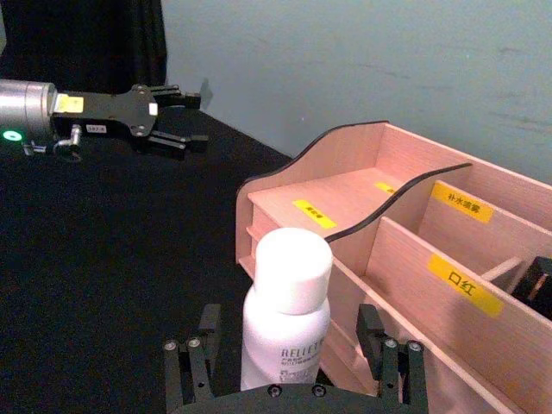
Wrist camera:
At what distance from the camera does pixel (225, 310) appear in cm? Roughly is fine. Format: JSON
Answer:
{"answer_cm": 31}
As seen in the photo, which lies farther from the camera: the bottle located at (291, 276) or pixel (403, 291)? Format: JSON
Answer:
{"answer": "pixel (403, 291)"}
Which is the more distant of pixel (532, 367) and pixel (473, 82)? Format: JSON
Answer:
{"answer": "pixel (473, 82)"}
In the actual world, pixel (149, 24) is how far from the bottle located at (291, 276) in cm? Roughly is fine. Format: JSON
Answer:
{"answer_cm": 95}
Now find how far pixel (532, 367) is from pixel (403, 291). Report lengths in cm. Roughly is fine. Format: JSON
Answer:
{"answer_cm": 9}
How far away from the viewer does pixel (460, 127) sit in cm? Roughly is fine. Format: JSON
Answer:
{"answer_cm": 39}
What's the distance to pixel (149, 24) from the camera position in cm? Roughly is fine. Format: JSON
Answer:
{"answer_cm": 88}
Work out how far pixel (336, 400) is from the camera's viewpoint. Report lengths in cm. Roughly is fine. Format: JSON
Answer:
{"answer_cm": 10}
